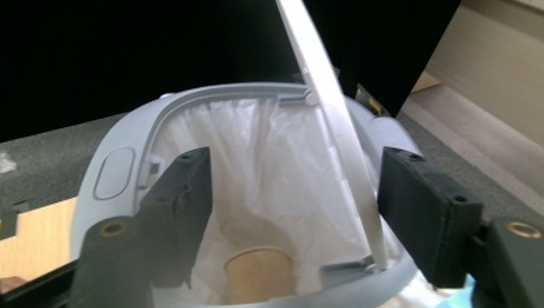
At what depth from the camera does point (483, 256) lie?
6.6 cm

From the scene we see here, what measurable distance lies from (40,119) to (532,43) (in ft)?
6.676

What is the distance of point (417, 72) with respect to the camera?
4.042 ft

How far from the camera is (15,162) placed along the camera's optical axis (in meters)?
1.313

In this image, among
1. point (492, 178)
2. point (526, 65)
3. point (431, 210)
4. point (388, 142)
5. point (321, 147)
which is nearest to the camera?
point (431, 210)

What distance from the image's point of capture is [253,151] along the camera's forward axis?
267mm

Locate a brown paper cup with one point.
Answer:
(257, 275)

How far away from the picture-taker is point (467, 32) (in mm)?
1367

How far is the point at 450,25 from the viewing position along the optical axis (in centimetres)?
141.1

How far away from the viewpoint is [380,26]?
4.132ft

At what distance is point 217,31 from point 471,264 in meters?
1.269

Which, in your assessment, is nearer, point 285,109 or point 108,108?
point 285,109

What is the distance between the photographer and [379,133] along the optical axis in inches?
8.43

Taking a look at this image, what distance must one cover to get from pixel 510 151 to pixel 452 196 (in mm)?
1923

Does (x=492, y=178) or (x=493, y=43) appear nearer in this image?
(x=493, y=43)

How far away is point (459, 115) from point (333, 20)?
3.305 feet

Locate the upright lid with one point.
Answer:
[322, 94]

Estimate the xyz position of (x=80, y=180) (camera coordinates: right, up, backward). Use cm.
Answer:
(-81.9, -11.2, -126.7)

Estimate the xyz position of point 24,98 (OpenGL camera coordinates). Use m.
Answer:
(-0.975, 0.218, -1.154)
